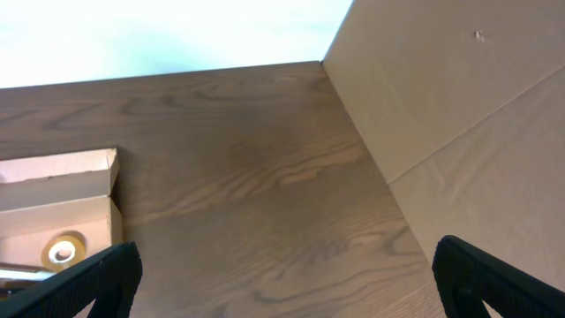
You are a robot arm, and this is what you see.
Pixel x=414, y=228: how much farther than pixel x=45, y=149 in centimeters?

Roughly 13.0 centimeters farther from the camera.

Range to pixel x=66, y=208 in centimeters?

Roughly 44.2 centimeters.

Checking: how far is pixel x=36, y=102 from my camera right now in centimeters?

58.2 centimeters or so.

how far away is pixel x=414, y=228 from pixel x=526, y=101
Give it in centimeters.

Looks like 36.1 centimeters.

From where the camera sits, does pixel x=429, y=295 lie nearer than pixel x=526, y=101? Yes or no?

no

